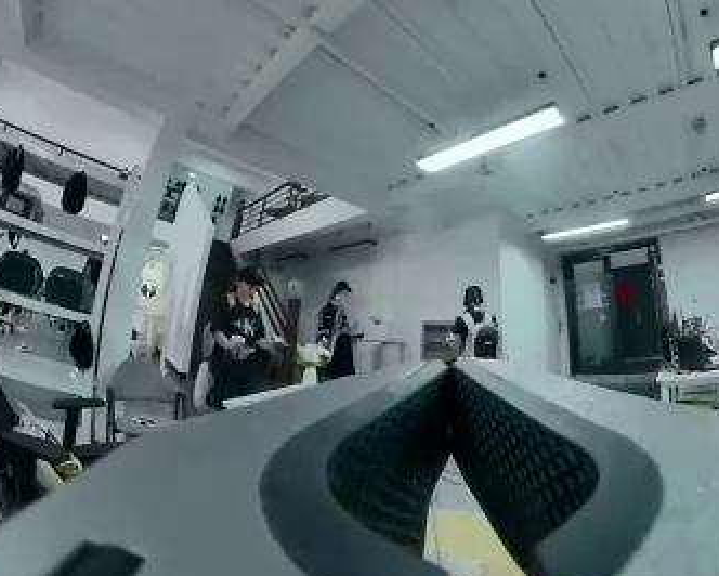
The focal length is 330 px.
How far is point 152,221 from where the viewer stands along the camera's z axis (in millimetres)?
2506

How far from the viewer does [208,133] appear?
2713 millimetres

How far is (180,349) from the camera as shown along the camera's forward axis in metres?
4.450

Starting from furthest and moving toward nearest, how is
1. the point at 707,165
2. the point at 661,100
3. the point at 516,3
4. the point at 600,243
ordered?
the point at 600,243
the point at 707,165
the point at 661,100
the point at 516,3

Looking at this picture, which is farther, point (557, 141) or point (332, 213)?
point (332, 213)

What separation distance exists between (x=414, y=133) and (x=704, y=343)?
11.850 ft

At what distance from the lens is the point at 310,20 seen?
4.895ft

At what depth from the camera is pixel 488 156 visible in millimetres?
2659

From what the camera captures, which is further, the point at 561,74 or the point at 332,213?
the point at 332,213

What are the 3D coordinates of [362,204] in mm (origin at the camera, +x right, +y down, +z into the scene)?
(16, -972, 3840)

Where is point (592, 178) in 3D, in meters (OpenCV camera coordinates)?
(2.667, -1.157, 2.985)

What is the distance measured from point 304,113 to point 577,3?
2.295m

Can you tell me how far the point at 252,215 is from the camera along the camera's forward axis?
7208mm

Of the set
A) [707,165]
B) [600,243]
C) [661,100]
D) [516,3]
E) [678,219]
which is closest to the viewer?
[516,3]

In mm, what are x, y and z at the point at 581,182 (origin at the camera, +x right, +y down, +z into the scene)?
(2598, -1141, 3120)

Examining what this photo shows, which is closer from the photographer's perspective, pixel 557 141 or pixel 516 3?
pixel 516 3

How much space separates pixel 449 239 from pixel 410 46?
3.244 meters

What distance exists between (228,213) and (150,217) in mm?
5920

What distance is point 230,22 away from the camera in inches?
66.36

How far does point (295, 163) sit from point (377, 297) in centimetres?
285.5

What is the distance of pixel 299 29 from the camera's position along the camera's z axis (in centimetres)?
158.7

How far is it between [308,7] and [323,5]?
7.09 inches

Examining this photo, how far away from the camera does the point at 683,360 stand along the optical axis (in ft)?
6.203
